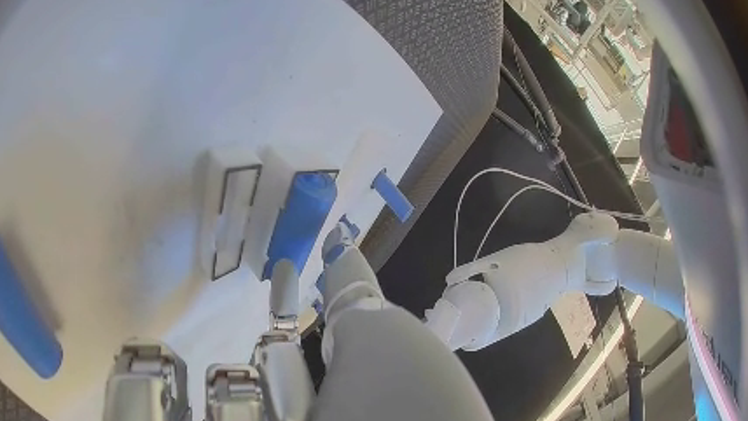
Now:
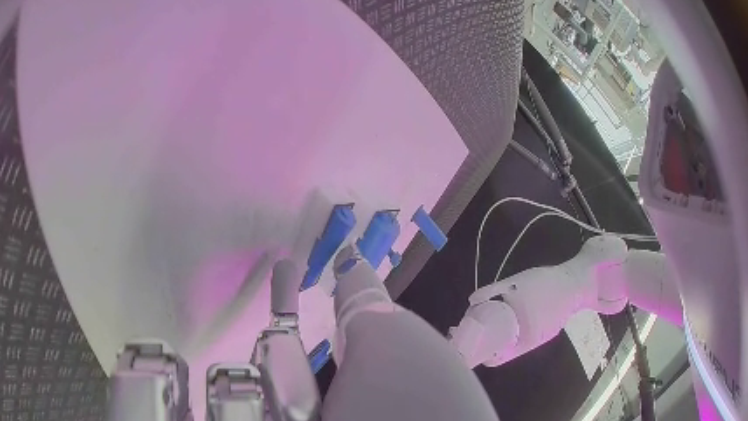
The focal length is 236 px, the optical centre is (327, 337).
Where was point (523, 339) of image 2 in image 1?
[505, 322]
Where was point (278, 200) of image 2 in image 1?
[151, 182]
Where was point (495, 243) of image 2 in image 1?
[476, 216]
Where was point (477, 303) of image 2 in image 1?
[455, 283]
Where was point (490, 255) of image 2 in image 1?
[470, 229]
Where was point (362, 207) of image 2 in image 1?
[277, 173]
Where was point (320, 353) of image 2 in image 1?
hidden
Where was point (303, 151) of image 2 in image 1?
[167, 114]
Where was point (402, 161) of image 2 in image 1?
[344, 115]
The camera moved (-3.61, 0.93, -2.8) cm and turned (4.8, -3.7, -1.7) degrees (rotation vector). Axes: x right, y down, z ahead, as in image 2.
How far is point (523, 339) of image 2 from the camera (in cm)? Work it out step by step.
Same point in image 1: (505, 322)
Lens distortion: too large to triangulate
Depth ≈ 32.6 cm
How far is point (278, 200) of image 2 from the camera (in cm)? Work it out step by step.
Same point in image 1: (151, 182)
Lens distortion: too large to triangulate
Depth ≈ 10.0 cm
